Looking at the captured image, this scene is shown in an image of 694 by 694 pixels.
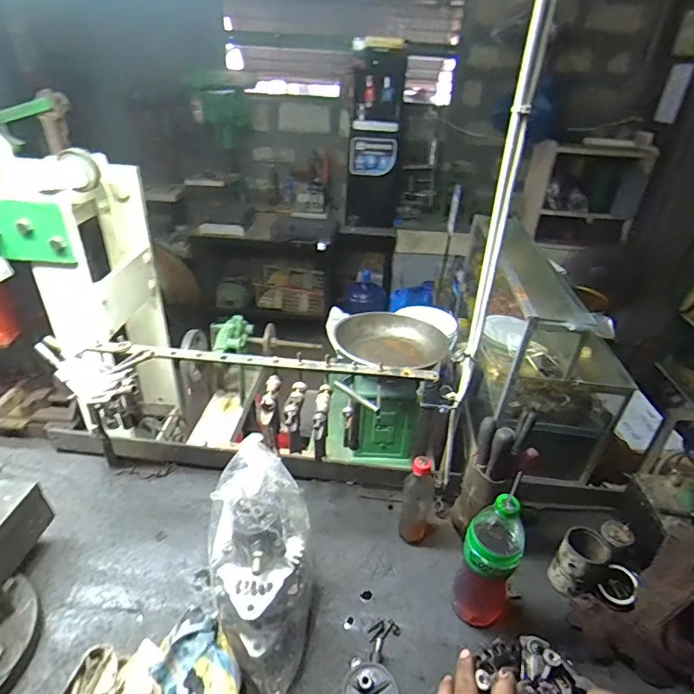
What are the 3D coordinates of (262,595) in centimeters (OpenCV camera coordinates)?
(-11.4, 33.4, 61.4)

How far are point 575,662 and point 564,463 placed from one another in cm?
38.2

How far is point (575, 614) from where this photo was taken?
742 millimetres

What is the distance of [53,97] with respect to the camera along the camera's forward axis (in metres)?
1.100

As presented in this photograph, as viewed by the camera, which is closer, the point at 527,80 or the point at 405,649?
the point at 527,80

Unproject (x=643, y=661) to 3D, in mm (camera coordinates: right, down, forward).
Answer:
(431, 458, 665)

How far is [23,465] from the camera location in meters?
0.974

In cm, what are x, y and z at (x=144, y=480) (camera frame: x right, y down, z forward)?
(-42.6, 28.2, 96.3)

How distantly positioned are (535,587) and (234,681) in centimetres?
51.2

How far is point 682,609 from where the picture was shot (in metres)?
0.650

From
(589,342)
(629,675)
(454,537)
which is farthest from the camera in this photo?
(589,342)

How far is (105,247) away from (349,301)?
1.779 metres

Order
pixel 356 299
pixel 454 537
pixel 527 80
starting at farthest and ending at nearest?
pixel 356 299, pixel 454 537, pixel 527 80

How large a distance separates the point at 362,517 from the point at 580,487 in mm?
461

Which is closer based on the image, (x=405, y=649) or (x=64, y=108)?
(x=405, y=649)

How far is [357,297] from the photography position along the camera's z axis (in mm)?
2804

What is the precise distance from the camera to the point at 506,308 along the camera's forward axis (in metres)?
1.026

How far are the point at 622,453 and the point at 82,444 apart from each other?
3.926ft

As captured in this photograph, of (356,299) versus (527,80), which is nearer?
(527,80)

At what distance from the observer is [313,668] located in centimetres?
67.6

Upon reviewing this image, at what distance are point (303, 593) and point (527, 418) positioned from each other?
17.86 inches

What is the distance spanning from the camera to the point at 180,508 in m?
0.918

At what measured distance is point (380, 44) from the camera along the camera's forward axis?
2381 mm
